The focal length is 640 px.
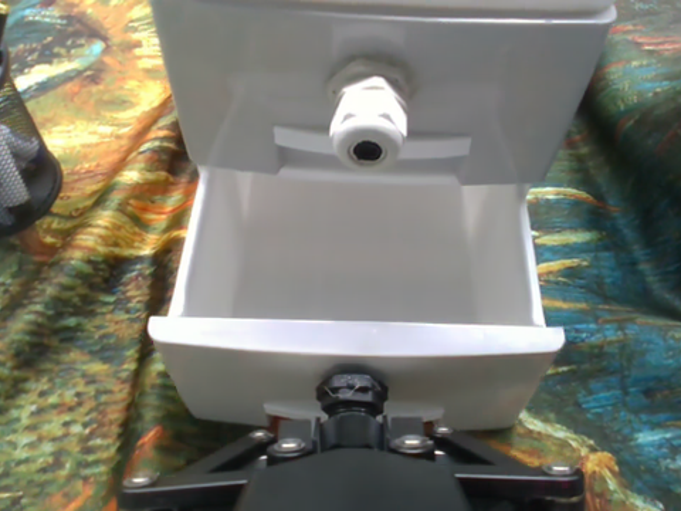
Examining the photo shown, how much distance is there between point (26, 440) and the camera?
33.2cm

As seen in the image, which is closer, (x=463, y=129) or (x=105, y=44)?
(x=463, y=129)

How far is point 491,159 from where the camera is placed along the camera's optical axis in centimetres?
29.0

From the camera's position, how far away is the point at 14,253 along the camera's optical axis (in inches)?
15.62

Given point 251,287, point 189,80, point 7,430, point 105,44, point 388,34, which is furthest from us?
point 105,44

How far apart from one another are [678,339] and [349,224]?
0.204m

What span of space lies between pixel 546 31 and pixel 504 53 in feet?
0.056

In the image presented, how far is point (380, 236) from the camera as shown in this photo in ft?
1.321

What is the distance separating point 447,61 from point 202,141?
11.5 cm

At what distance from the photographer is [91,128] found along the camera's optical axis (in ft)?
1.510

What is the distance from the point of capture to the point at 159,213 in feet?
1.371

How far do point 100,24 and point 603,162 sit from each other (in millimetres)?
408

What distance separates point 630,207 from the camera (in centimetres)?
42.4

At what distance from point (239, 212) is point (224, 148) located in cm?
9.8

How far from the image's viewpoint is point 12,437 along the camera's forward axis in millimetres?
332

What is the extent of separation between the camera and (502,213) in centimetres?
33.7

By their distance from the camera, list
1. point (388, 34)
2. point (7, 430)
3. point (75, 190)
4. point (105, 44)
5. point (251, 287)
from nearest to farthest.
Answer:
point (388, 34) → point (7, 430) → point (251, 287) → point (75, 190) → point (105, 44)

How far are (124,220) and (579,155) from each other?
315mm

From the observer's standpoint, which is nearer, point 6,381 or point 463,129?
point 463,129

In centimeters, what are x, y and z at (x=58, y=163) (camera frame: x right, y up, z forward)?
(-18.8, 6.1, 43.7)

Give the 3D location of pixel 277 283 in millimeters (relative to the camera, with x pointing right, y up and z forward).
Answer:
(-38, -17, 388)

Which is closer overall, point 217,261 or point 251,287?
point 217,261

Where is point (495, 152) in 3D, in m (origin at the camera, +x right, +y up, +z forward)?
(0.070, 0.046, 0.286)
